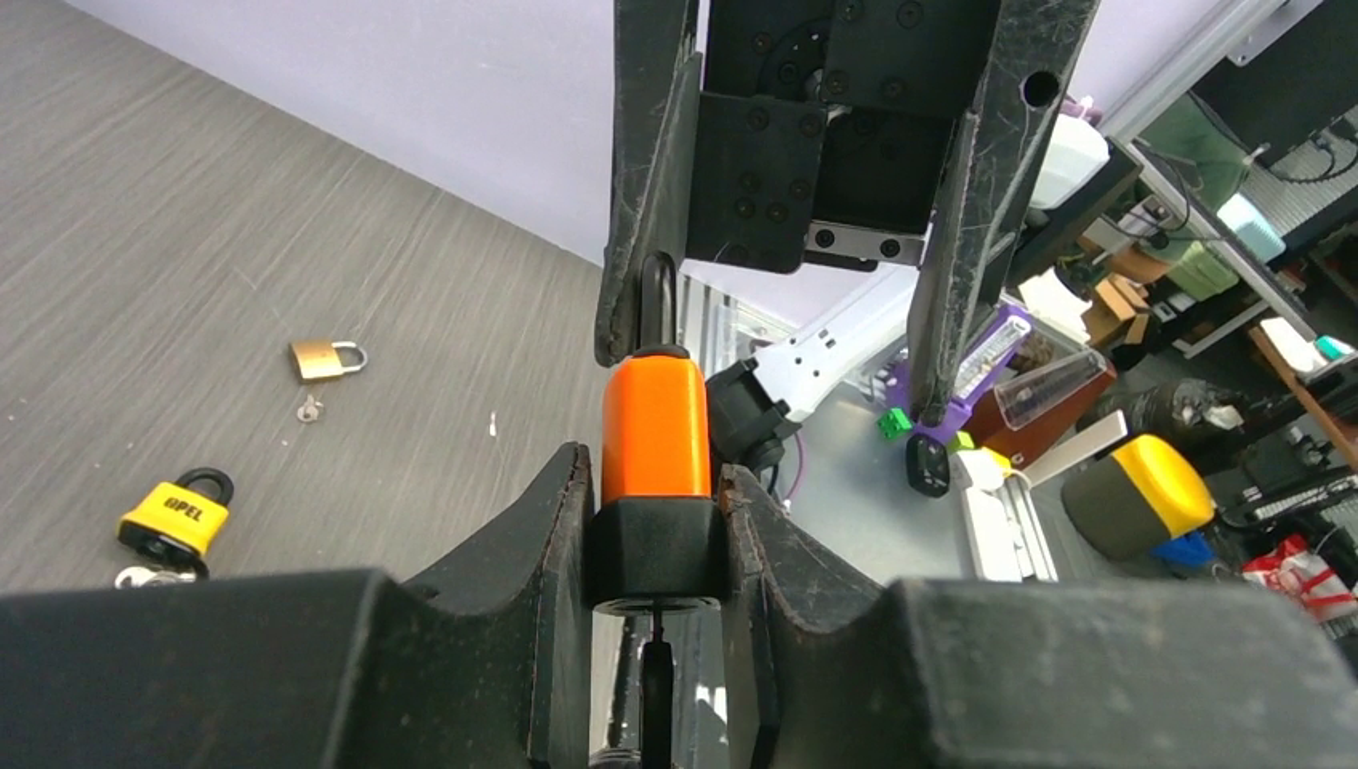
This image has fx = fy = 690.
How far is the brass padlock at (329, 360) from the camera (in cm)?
54.6
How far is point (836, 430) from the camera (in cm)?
86.9
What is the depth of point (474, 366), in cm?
65.1
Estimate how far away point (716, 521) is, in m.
0.115
